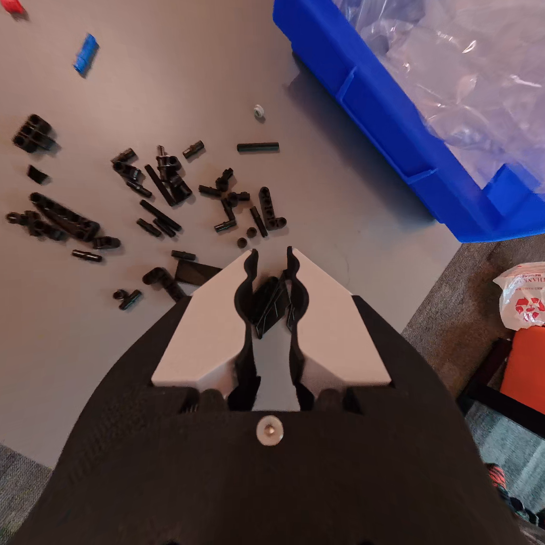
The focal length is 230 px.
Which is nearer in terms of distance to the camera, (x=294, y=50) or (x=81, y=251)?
(x=81, y=251)

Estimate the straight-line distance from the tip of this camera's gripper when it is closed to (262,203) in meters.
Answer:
0.041

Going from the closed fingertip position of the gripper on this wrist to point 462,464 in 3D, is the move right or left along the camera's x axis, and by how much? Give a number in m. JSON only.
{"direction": "right", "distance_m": 0.039}

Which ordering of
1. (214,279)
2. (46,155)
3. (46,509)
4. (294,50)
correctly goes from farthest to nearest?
(294,50)
(46,155)
(214,279)
(46,509)

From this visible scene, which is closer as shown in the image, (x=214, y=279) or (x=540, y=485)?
(x=214, y=279)

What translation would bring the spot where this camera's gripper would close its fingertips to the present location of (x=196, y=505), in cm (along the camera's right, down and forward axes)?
(-1.4, 5.5, -11.3)

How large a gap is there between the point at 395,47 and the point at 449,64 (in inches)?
1.28

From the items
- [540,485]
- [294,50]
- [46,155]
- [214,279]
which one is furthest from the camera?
[540,485]

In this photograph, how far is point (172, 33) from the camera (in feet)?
0.529

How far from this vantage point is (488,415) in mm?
1139

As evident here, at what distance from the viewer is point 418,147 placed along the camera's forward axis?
0.466 feet

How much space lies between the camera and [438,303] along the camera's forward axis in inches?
41.85

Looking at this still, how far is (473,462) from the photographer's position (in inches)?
1.90

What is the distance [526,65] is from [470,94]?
0.99 inches

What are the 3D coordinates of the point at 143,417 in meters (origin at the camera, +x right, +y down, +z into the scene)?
(-0.031, 0.035, 0.055)

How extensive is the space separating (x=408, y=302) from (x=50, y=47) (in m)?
0.319

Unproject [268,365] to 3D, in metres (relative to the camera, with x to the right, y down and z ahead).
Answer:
(-0.003, 0.074, 0.181)

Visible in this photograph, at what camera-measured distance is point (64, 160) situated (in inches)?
6.03

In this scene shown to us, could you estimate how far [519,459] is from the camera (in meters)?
1.188

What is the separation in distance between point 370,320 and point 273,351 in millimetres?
114

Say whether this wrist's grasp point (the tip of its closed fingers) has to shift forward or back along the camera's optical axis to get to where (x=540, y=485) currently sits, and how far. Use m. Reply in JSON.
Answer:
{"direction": "forward", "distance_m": 1.066}

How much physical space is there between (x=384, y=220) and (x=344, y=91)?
99 mm

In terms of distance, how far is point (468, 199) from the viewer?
0.145 m

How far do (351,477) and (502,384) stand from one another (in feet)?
5.239

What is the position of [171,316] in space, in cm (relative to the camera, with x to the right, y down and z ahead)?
(-3.7, 1.6, 8.3)

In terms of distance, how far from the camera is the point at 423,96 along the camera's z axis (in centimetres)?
13.4

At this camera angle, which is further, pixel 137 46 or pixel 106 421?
pixel 137 46
